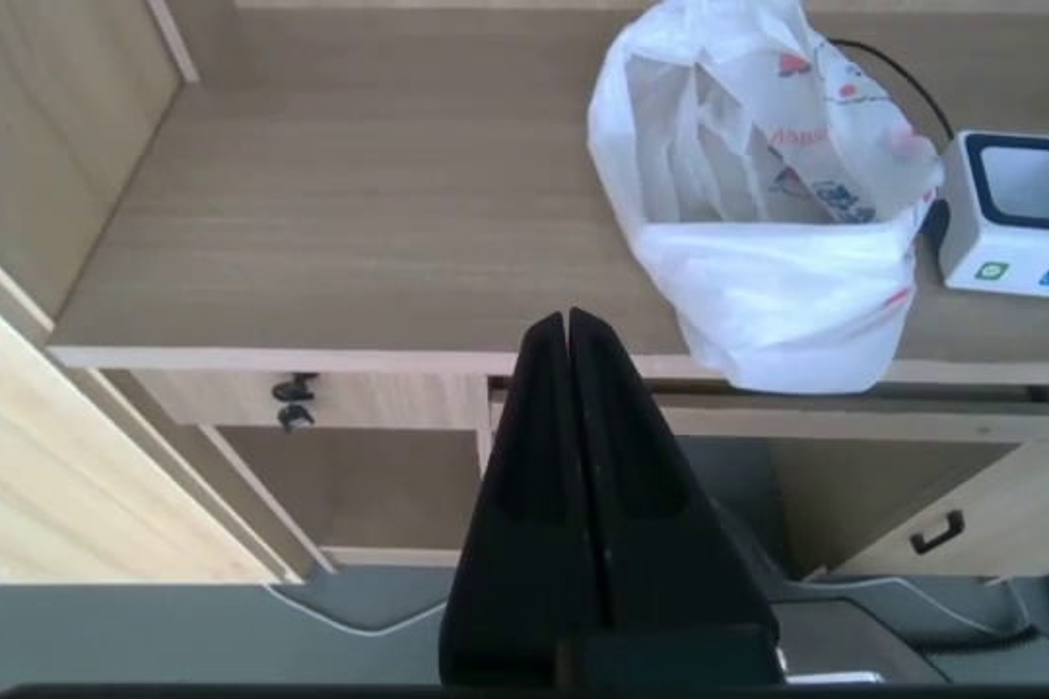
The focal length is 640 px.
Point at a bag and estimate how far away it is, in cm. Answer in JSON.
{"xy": [766, 185], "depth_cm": 55.1}
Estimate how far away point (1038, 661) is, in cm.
99.4
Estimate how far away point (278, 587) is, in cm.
106.5
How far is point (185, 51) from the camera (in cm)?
62.3
